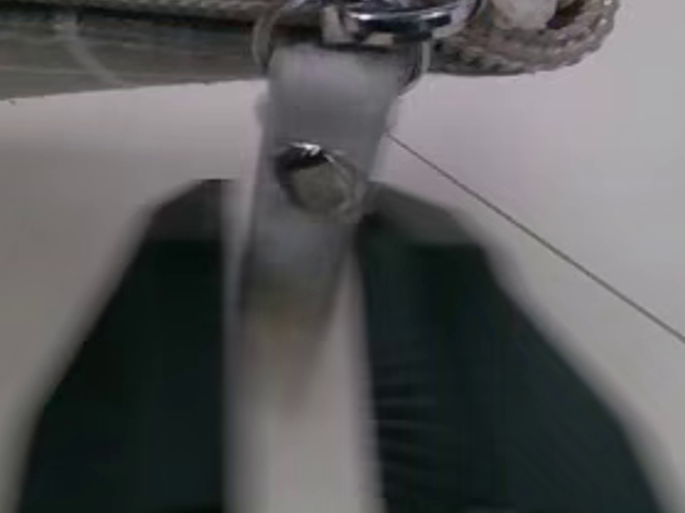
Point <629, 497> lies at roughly 7.0 centimetres from the camera.
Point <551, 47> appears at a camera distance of 9.3 centimetres.
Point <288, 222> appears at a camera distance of 8.6 centimetres.
